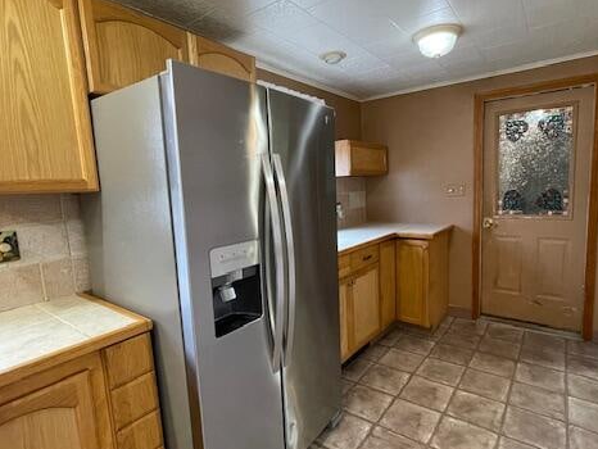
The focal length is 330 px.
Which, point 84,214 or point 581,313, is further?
point 581,313

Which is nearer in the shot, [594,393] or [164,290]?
[164,290]

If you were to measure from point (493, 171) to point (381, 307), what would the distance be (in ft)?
4.98

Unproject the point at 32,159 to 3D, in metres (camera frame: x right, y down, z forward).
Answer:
(-0.92, -0.23, 1.26)

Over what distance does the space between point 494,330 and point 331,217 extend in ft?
6.79

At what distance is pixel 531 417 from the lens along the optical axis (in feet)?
5.66

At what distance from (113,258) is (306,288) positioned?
2.64 feet

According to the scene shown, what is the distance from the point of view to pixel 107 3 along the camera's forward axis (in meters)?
1.36

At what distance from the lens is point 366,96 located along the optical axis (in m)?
3.32

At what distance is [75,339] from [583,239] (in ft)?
10.5

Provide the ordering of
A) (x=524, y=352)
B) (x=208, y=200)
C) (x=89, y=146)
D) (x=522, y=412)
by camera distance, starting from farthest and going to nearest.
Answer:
(x=524, y=352), (x=522, y=412), (x=89, y=146), (x=208, y=200)

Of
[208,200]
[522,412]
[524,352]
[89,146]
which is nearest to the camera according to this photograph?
[208,200]

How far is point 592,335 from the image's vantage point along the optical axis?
2403 millimetres

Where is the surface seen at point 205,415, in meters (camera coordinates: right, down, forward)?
(-0.31, 0.65, 1.17)

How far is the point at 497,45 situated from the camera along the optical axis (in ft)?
6.86

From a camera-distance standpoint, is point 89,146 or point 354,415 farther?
point 354,415

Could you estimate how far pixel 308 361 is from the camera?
1.57 m

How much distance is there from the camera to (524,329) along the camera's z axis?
270cm

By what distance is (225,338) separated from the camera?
47.8 inches

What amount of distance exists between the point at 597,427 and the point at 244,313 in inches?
75.2

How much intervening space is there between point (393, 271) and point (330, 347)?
120 cm

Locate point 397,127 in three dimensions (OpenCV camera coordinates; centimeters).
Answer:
(99, -96, 320)

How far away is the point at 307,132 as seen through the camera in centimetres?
147
